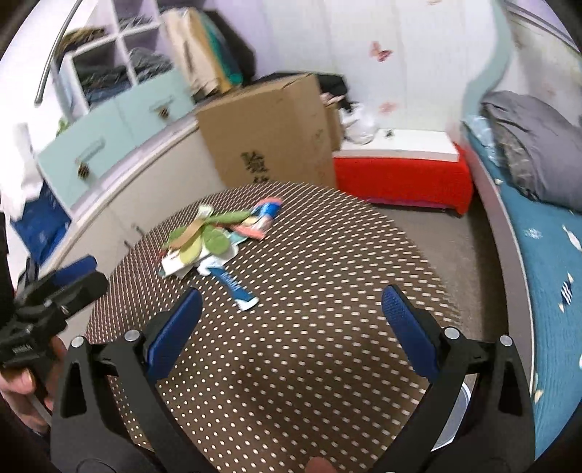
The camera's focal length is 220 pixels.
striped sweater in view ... no
table position in the image ... (x=309, y=364)
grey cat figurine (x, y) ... grey cat figurine not visible
